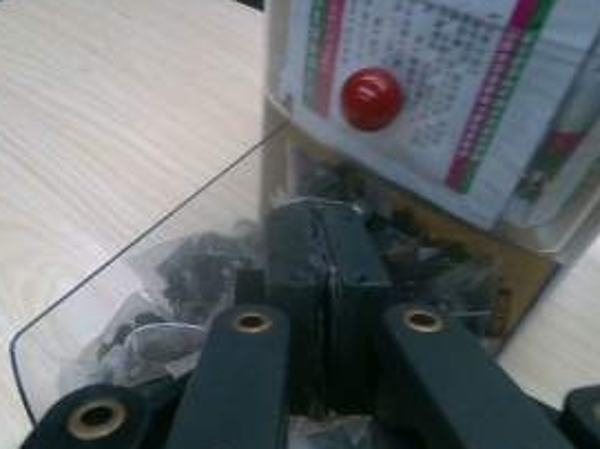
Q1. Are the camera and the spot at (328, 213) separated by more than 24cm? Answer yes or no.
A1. No

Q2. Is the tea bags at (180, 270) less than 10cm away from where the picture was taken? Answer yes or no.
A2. No

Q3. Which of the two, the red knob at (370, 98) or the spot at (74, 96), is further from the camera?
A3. The spot at (74, 96)

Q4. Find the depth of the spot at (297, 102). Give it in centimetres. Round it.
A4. Roughly 17cm

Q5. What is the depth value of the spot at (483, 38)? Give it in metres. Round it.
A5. Roughly 0.11m

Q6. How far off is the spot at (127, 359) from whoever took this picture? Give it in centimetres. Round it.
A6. Roughly 16cm

